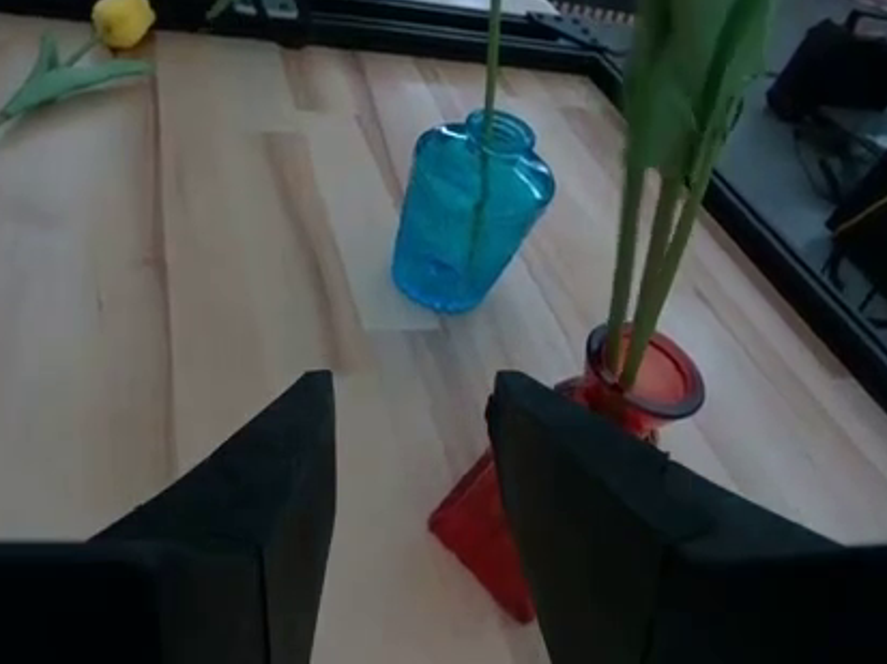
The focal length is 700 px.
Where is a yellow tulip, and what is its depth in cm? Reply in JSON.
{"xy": [110, 16], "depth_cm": 46.8}
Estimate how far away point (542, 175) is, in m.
0.326
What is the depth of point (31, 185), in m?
0.366
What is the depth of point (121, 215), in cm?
36.4
